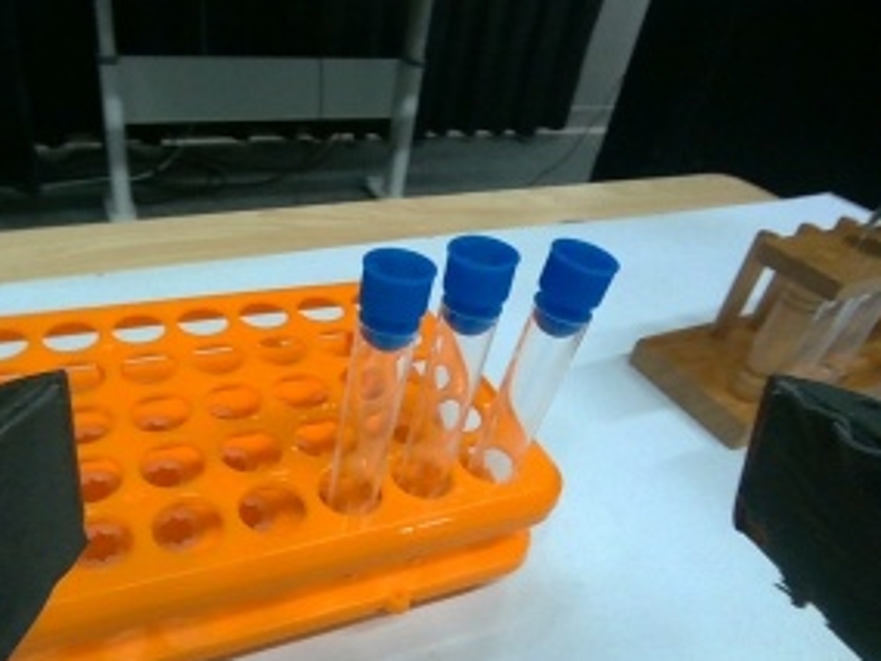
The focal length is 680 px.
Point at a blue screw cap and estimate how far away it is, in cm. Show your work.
Location: (395, 271)
Endpoints: (389, 349), (402, 248)
Size in pixels = √((402 − 389)² + (349 − 248)²) = 102 px
Physical size ≈ 2.3 cm
Distance from the camera = focal length × physical size ÷ size in pixels = 680 × 2.3 ÷ 102 = 15.3 cm
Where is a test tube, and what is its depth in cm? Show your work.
Location: (578, 271)
Endpoints: (515, 350), (563, 373)
Size in pixels = √((563 − 515)² + (373 − 350)²) = 53 px
Physical size ≈ 1.3 cm
Distance from the camera = focal length × physical size ÷ size in pixels = 680 × 1.3 ÷ 53 = 16.7 cm
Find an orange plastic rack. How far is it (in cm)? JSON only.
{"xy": [228, 566], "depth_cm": 16.6}
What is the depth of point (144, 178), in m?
1.908
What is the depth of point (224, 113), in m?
1.694
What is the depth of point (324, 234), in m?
0.458
